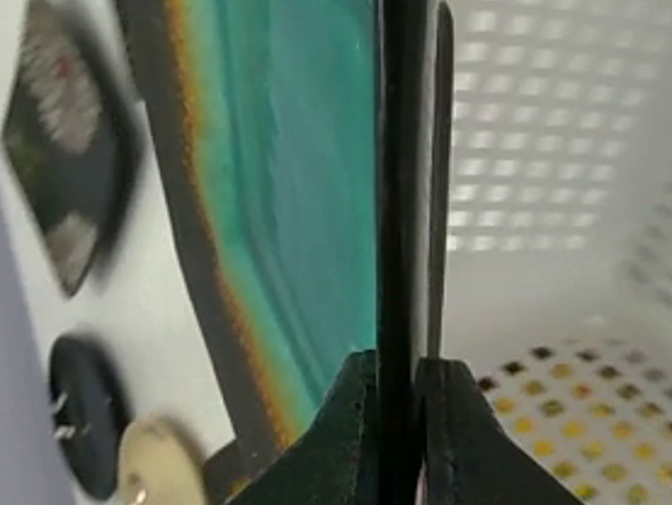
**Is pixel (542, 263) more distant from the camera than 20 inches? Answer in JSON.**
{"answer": false}

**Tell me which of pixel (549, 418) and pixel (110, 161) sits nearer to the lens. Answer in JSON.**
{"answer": "pixel (549, 418)"}

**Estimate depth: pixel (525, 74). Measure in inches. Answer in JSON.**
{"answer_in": 11.5}

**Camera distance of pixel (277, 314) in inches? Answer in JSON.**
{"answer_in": 7.9}

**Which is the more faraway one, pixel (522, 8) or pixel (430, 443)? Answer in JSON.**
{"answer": "pixel (522, 8)"}

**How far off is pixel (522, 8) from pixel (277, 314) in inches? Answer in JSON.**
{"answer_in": 5.3}

